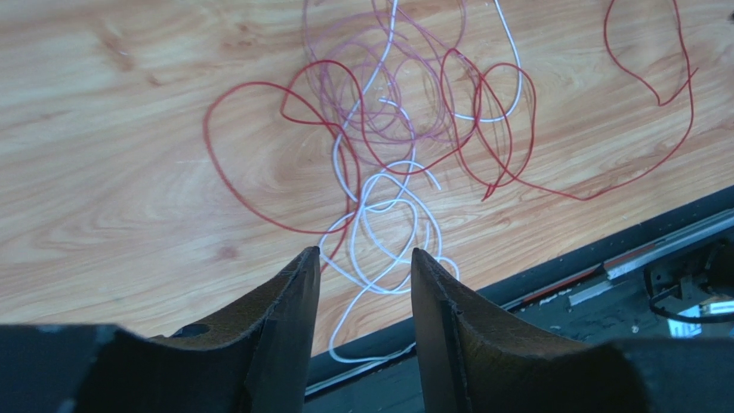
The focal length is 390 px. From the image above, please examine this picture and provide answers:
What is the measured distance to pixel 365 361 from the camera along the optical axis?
370mm

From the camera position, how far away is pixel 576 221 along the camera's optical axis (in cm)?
40.5

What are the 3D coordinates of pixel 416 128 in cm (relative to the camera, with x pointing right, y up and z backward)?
(4.4, 7.0, -34.5)

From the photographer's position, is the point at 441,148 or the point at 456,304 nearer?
the point at 456,304

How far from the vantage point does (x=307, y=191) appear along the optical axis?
327 mm

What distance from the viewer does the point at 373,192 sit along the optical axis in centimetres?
34.2

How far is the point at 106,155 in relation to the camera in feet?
0.935

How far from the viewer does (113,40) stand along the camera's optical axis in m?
0.277

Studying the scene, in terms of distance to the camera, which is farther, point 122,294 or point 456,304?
point 122,294

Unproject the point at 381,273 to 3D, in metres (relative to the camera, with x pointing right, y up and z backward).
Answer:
(0.013, -0.061, -0.353)

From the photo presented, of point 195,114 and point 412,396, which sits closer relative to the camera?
point 195,114

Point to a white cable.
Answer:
(387, 223)

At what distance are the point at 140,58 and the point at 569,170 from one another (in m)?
0.396

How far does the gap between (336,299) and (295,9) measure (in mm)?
245

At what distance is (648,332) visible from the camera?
44.6 centimetres

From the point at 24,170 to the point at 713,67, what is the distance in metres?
0.658

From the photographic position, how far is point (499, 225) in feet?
1.249

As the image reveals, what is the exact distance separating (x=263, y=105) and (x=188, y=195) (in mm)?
92
